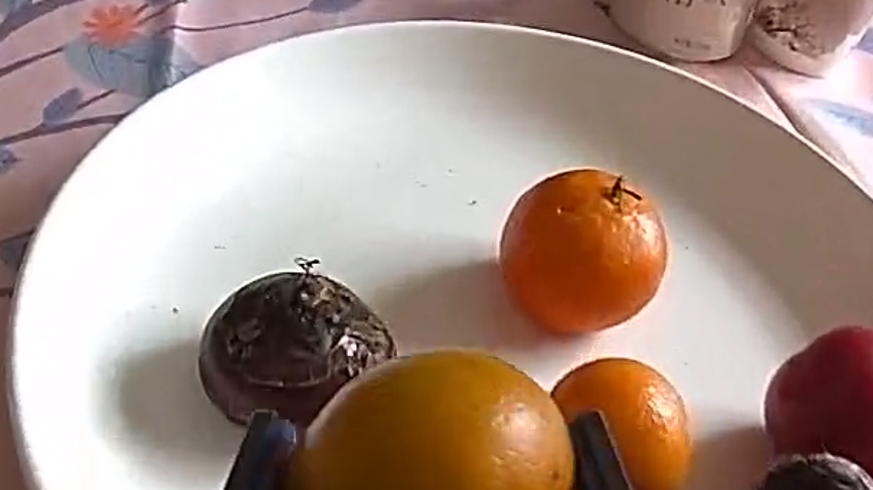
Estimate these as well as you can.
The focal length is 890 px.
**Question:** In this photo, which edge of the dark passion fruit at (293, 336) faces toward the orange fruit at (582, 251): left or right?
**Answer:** right

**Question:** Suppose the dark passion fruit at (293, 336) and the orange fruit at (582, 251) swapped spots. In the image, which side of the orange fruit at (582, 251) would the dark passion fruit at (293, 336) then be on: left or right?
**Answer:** right

